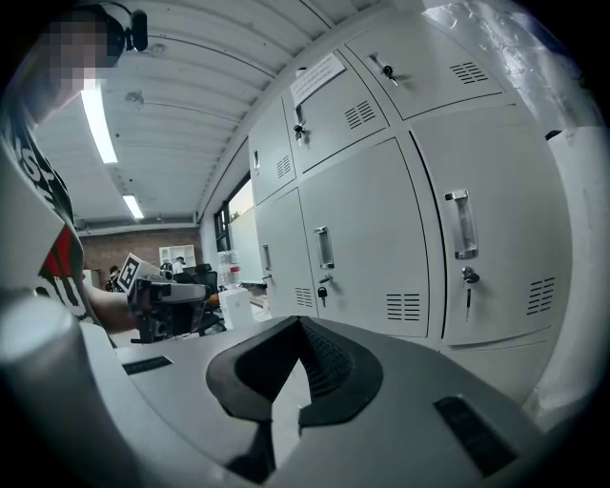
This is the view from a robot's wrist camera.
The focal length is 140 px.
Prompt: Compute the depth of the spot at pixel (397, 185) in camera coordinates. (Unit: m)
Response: 0.238 m

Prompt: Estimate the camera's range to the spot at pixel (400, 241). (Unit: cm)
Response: 24.6 cm

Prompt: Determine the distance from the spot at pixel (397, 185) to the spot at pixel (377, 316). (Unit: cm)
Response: 28.1 cm

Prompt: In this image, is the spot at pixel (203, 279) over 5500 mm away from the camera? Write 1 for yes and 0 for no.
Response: 0

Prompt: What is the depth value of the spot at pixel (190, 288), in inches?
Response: 6.9 in

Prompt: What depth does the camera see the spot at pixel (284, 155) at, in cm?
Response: 45.6 cm

